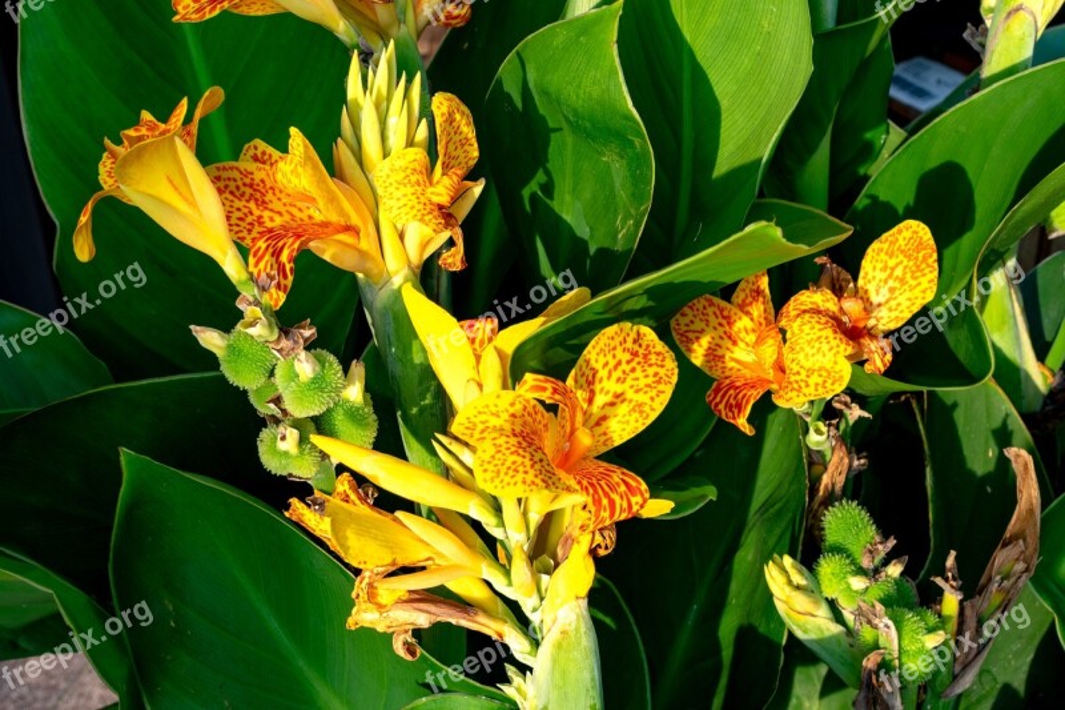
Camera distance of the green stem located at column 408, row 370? about 66.2 centimeters
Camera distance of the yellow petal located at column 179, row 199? about 62.8 centimeters
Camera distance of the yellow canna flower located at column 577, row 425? about 62.1 centimeters
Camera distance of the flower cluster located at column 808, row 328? about 67.1 centimeters
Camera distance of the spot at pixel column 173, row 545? about 68.7 centimeters
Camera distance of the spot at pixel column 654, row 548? about 78.2 centimeters
